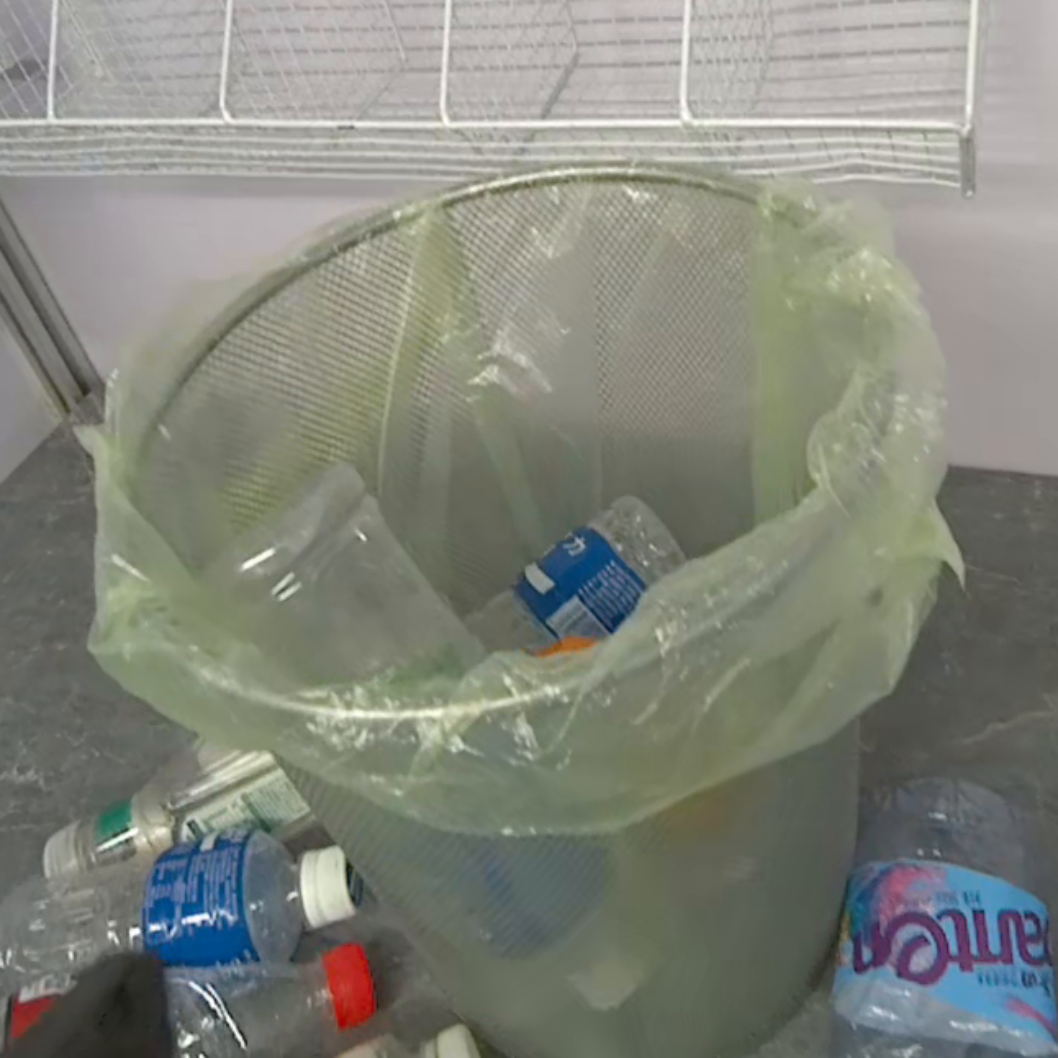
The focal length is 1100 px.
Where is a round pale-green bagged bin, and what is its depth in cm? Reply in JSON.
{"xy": [546, 344], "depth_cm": 49.9}
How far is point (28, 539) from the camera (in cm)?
80.6
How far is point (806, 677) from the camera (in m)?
0.30
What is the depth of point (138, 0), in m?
0.70
